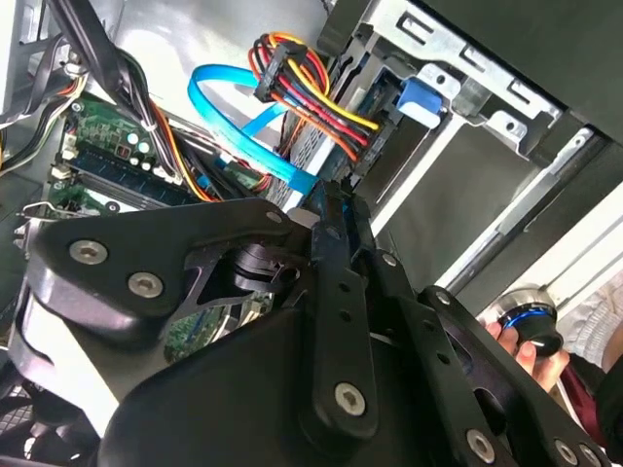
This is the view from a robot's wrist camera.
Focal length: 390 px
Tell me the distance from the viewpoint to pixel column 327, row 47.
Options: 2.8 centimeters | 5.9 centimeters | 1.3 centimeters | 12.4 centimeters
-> 12.4 centimeters
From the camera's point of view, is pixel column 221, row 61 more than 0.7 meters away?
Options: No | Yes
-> No
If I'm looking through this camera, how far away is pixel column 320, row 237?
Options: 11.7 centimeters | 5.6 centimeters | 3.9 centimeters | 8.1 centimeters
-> 11.7 centimeters
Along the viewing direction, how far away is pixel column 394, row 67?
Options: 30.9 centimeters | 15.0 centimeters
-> 15.0 centimeters
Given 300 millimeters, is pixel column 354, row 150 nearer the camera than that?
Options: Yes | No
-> Yes
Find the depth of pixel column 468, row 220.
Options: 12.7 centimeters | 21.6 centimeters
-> 21.6 centimeters
